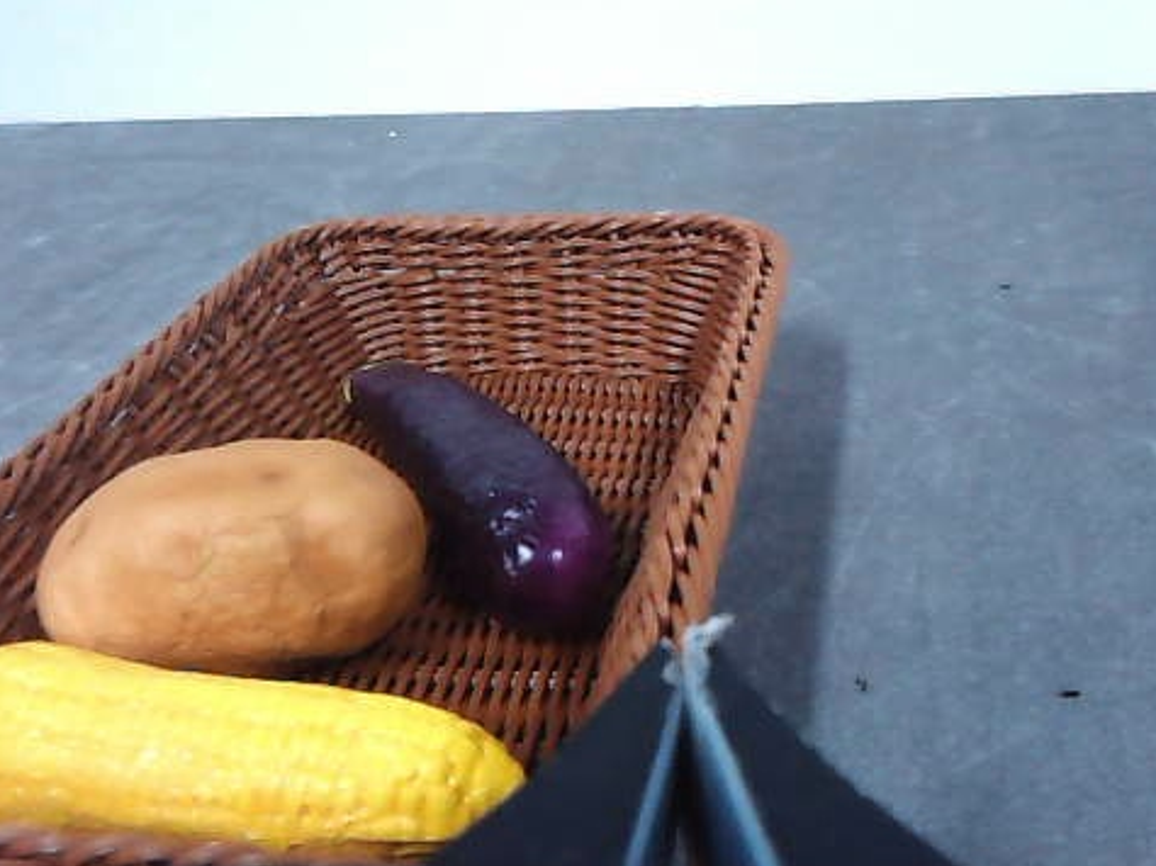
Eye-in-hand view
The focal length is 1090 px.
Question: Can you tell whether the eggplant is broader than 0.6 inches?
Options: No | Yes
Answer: Yes

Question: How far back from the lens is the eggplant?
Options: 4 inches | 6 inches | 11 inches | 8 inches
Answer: 11 inches

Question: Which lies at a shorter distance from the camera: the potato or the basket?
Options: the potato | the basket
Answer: the potato

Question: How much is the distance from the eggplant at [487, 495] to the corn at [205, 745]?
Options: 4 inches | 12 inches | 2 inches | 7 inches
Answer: 4 inches

